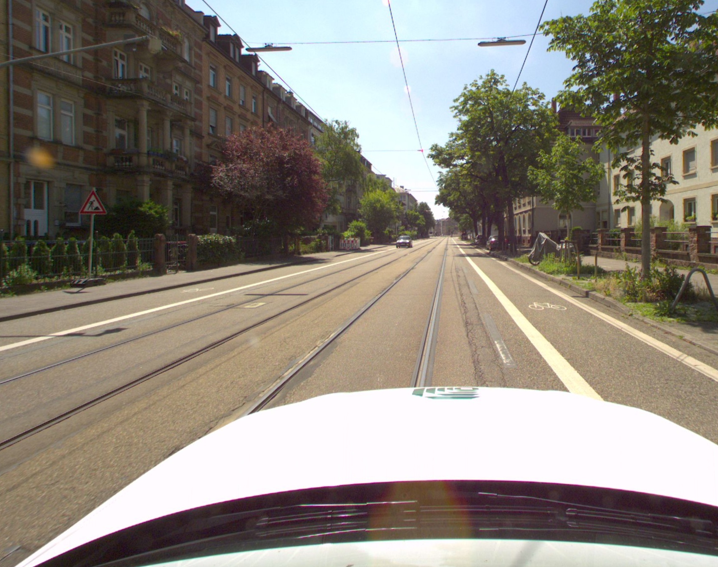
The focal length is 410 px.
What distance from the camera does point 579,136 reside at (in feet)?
45.4

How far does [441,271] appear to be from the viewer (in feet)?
56.9

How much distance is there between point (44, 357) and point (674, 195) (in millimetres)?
29719

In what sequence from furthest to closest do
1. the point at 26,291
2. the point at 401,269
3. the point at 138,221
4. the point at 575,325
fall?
the point at 138,221, the point at 401,269, the point at 26,291, the point at 575,325

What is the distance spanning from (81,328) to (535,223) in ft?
124

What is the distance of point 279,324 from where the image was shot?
301 inches

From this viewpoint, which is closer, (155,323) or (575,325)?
(575,325)

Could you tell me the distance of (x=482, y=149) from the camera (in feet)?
89.3

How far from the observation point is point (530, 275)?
15.1m

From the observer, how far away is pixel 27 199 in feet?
69.1

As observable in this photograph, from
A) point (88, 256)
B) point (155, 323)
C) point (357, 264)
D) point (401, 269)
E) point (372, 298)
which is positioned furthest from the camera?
point (357, 264)

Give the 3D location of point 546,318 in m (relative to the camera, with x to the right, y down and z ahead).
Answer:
(3.48, 0.67, 7.14)

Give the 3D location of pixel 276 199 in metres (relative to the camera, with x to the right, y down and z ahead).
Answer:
(-5.18, -5.54, 28.01)

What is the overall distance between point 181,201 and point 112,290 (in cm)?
1676

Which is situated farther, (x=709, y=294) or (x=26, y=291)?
(x=26, y=291)

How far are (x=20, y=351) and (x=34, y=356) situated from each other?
0.51m

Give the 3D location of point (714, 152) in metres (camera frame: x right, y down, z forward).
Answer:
(19.40, -6.94, 18.36)

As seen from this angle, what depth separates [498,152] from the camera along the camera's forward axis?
26.4 meters

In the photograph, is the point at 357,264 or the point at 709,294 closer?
the point at 709,294

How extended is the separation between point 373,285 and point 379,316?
4.99 metres

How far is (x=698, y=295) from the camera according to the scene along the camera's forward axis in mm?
7892

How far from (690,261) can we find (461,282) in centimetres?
842

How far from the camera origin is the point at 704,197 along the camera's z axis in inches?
767
